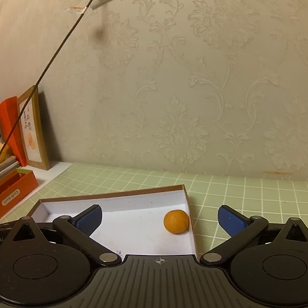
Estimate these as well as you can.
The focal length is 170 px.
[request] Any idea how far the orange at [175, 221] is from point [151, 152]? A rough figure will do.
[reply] 25 cm.
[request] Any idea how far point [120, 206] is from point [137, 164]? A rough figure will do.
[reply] 19 cm.
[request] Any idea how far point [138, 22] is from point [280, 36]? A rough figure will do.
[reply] 31 cm.
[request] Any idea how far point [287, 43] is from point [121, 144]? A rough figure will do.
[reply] 49 cm.
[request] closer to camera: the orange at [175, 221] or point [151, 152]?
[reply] The orange at [175, 221].
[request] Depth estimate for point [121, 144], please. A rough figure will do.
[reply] 51 cm.
